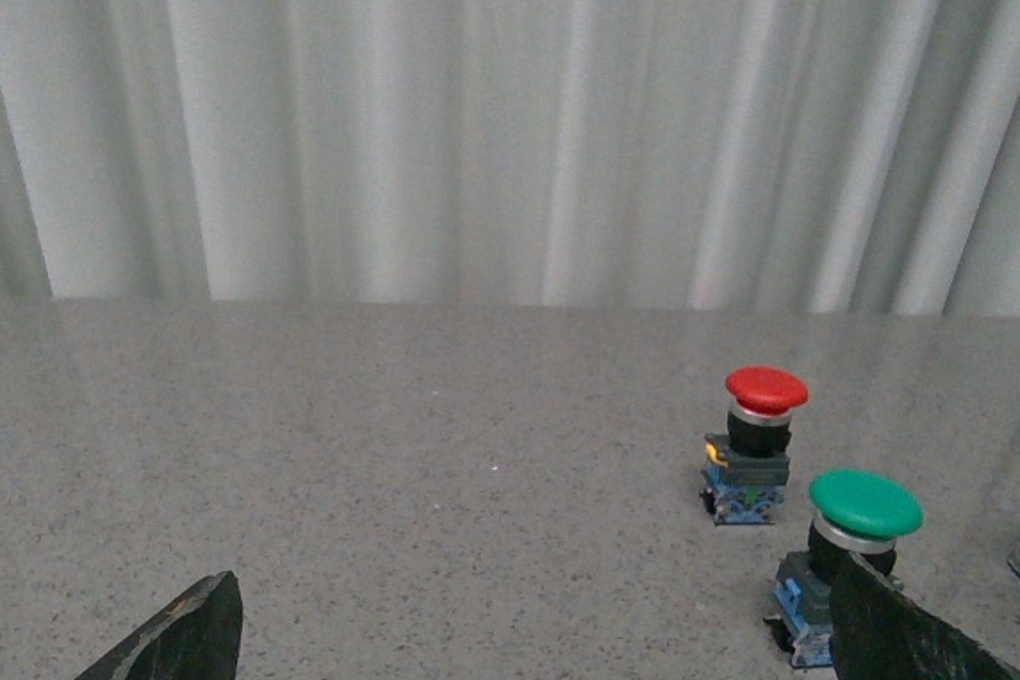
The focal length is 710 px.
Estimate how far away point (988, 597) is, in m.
0.329
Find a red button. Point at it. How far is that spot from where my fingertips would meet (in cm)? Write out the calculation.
Where the fingertips would meet: pixel (519, 589), depth ≈ 10.2 cm
Red button: pixel (765, 391), depth ≈ 33.8 cm
Forward = object depth - fingertip depth = 33.8 - 10.2 = 23.6 cm
Right of the fingertips ≈ 13.8 cm
Down from the fingertips ≈ -4.4 cm
Straight-line distance = √(forward² + right² + down²) = √(23.6² + 13.8² + (-4.4)²) = 27.7 cm
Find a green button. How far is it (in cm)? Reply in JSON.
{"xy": [860, 500], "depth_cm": 26.2}
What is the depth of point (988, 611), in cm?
32.0
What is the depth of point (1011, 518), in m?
0.382
